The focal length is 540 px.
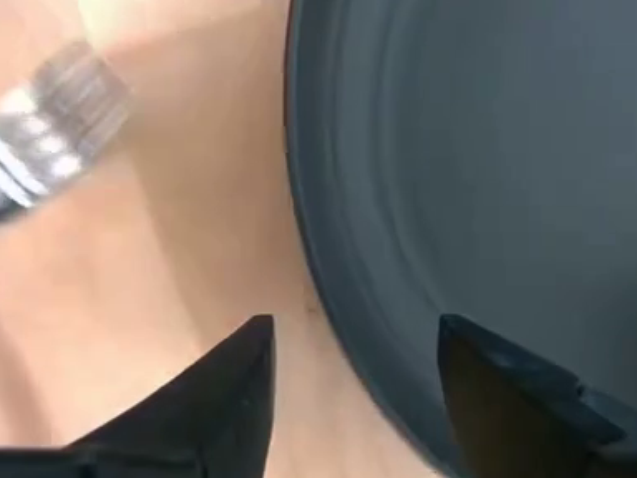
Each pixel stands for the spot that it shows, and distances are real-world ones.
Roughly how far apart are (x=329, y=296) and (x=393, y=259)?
25 millimetres

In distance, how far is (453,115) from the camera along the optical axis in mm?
165

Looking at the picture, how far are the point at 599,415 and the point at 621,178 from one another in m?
0.14

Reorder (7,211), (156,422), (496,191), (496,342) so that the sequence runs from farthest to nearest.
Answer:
1. (496,191)
2. (7,211)
3. (496,342)
4. (156,422)

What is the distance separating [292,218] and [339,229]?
1.6cm

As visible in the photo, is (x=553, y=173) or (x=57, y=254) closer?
(x=57, y=254)

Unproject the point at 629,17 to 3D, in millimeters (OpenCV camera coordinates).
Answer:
(102, -72, 175)

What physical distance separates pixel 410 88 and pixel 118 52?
0.08 m

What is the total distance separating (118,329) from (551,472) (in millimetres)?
125

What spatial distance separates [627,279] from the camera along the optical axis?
0.19m

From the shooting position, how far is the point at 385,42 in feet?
0.51

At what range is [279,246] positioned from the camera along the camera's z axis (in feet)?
0.54

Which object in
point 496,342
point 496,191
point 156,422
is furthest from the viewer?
point 496,191

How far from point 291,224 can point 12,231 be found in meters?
0.08

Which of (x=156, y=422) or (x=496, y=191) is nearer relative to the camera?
(x=156, y=422)

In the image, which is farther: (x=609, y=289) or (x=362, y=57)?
(x=609, y=289)

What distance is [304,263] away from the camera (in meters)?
0.17

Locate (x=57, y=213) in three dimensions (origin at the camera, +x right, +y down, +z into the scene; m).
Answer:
(-0.072, -0.007, 0.147)

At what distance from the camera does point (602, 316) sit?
0.616 feet

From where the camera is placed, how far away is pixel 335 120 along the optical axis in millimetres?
154

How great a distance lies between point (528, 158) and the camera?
0.17 metres

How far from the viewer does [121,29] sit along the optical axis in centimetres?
14.3

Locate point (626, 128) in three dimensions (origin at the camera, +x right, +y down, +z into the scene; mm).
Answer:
(104, -37, 180)
